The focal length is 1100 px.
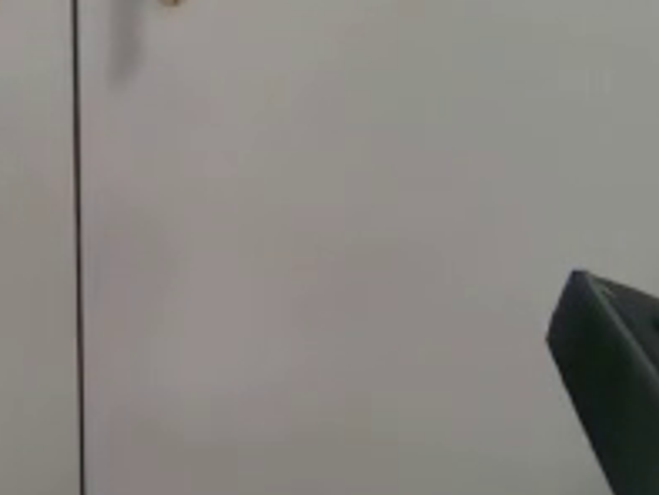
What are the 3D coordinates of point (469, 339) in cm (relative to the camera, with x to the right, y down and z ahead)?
(7.2, 5.1, 61.3)

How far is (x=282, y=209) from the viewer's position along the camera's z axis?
54.1 centimetres

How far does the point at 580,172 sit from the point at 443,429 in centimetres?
17.4

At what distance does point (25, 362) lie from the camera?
0.566 metres

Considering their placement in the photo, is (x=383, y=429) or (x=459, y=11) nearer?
(x=459, y=11)

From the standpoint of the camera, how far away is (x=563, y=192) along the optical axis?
565 millimetres

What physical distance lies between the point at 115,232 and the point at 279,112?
97 mm

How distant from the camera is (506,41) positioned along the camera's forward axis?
1.680ft

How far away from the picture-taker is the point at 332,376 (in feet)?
2.005

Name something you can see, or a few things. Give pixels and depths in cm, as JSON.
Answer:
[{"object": "double cabinet doors", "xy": [413, 152], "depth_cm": 53.6}]

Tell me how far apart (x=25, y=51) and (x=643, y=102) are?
0.914 ft

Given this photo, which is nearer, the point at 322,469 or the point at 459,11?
the point at 459,11

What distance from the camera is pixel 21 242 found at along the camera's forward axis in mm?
523

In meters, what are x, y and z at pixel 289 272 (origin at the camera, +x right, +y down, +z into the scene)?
(-0.022, 0.013, 0.564)

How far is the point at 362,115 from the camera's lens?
1.702ft

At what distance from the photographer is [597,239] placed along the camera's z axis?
586 mm

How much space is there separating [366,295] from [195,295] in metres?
0.088
